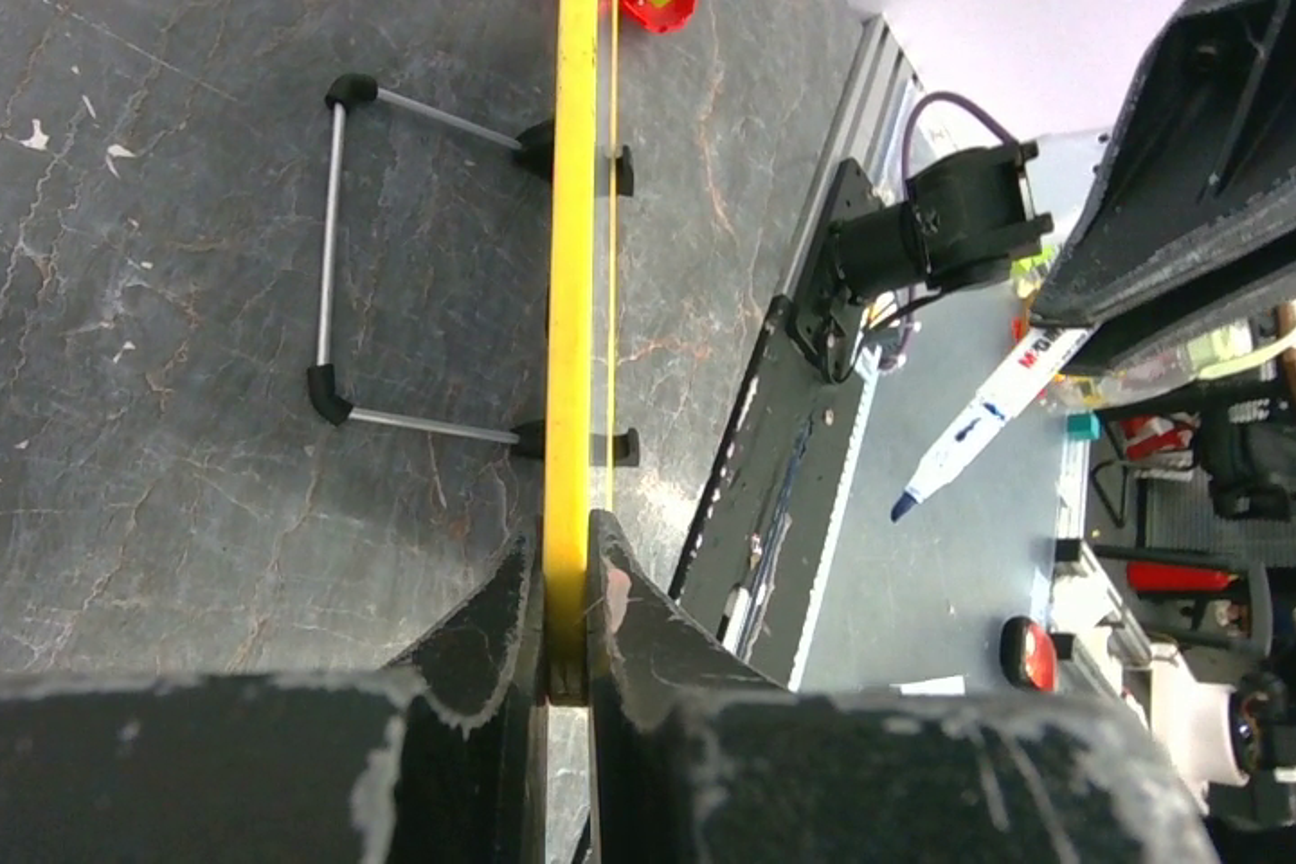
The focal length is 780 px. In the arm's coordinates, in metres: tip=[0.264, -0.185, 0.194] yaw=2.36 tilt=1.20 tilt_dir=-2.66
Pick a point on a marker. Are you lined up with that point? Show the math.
Marker: at (1044, 350)
Where the gripper would land, going straight down: (261, 567)
Gap right in the image ≈ 0.095 m
Gap up in the image ≈ 0.042 m
Image right, in the arm's axes = (cos(yaw), sin(yaw)) = (cos(2.36), sin(2.36)) = (-0.710, 0.704)
Image up, in the arm's axes = (-sin(yaw), cos(yaw)) = (-0.704, -0.710)
Move = gap right × image right + gap up × image up = 0.095 × (-0.710, 0.704) + 0.042 × (-0.704, -0.710) = (-0.097, 0.037) m
Goal = tip + move = (0.264, -0.185) + (-0.097, 0.037) = (0.167, -0.148) m
Distance to move = √((-0.097)² + 0.037²) = 0.104 m
Lined up (within 0.02 m)? 0.104 ≥ 0.02, so no
